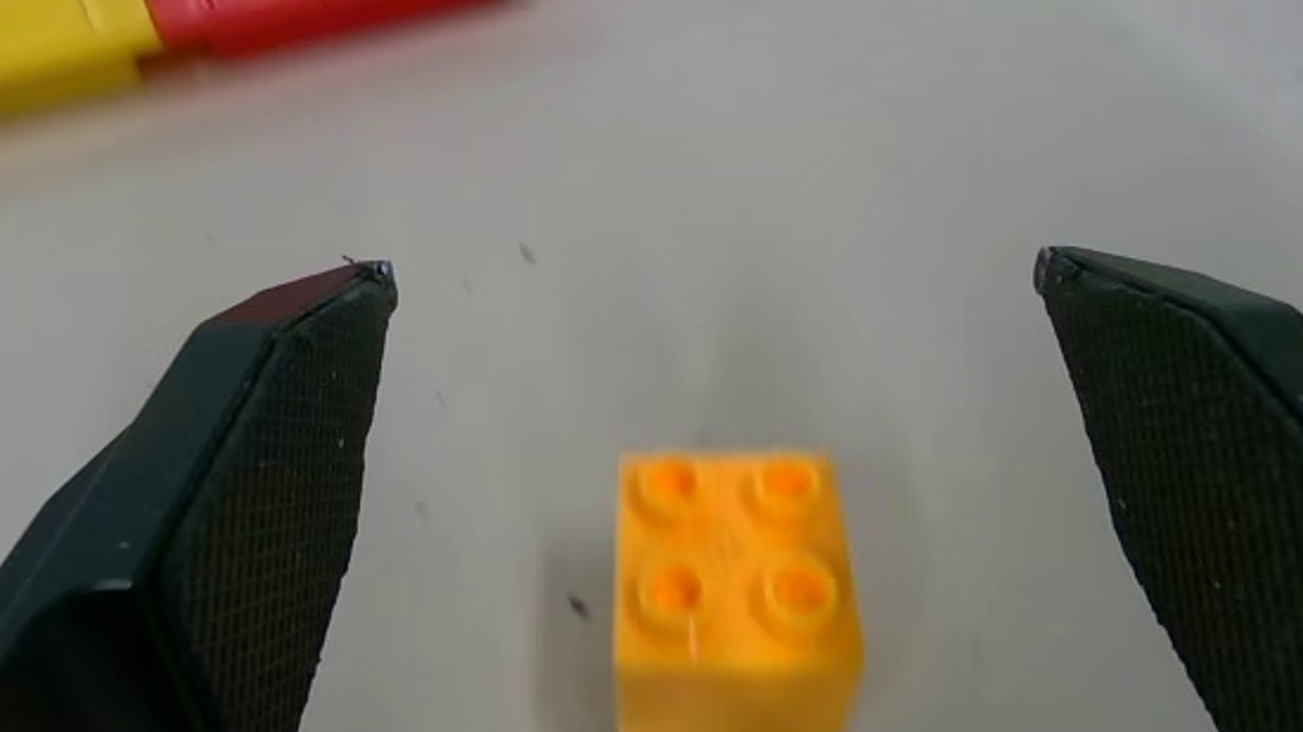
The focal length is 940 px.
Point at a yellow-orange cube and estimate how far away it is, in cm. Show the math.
Pixel: (735, 638)
Opposite edges: (614, 613), (856, 613)
Apparent size = 856 − 614 = 242 px
Actual size ≈ 3.2 cm
Depth = focal length × actual size / apparent size = 940 × 3.2 / 242 = 12.4 cm
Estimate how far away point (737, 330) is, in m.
0.214
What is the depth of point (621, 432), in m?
0.192
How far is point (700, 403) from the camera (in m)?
0.197
